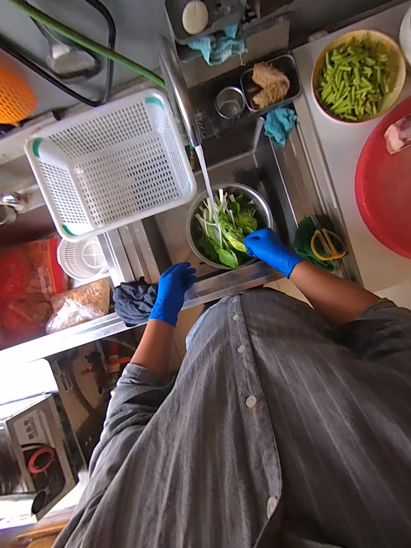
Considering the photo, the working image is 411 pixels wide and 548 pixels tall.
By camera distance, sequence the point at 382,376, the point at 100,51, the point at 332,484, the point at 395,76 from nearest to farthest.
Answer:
the point at 332,484 → the point at 382,376 → the point at 100,51 → the point at 395,76

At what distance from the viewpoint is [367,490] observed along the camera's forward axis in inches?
5.15

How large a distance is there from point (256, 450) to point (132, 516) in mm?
112

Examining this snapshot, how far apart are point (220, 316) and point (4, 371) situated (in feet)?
2.878

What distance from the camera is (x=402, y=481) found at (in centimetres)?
13.0

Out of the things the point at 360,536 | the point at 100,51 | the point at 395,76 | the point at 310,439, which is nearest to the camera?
the point at 360,536

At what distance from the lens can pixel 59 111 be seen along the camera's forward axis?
522mm

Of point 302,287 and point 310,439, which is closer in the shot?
point 310,439

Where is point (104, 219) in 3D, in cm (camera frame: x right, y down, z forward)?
(-31.7, -17.1, 64.9)

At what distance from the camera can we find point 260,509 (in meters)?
0.142

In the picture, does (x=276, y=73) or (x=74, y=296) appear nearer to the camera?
(x=276, y=73)

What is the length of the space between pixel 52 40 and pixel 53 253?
689mm

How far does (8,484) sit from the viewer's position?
0.599 m

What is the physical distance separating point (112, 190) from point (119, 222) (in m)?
0.176

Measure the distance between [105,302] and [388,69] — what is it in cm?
106.7

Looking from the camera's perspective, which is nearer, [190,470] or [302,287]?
[190,470]

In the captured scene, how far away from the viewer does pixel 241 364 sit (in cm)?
26.1

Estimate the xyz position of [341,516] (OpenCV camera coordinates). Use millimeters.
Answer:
(80, 143, 123)

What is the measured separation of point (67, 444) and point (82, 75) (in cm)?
104.5

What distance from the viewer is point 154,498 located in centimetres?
17.1

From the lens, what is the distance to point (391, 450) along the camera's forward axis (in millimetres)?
143

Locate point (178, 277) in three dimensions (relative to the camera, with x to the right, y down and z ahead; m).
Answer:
(-0.066, 0.008, 0.500)

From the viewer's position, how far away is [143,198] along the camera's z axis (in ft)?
2.143
